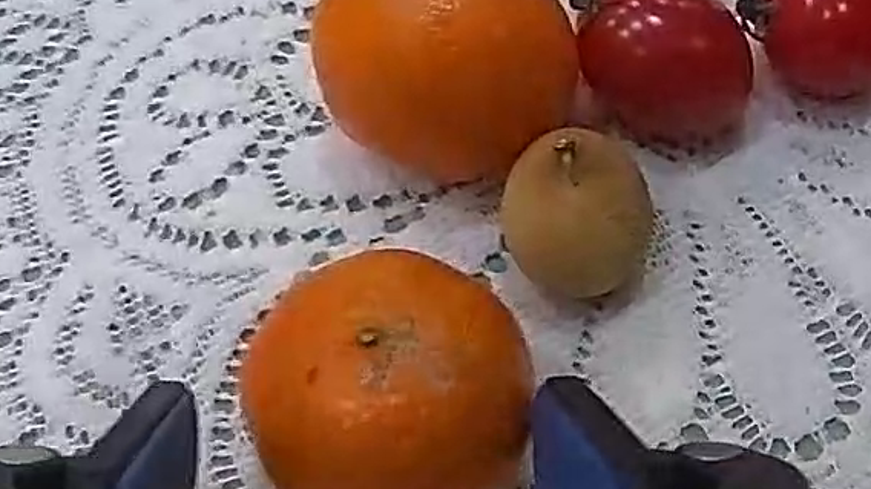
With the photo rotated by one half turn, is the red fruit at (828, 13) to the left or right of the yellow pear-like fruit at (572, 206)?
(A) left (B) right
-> (A)
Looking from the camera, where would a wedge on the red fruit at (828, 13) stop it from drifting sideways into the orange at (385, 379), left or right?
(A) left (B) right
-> (A)
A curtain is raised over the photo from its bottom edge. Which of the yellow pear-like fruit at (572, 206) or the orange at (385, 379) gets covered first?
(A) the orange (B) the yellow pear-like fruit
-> (A)
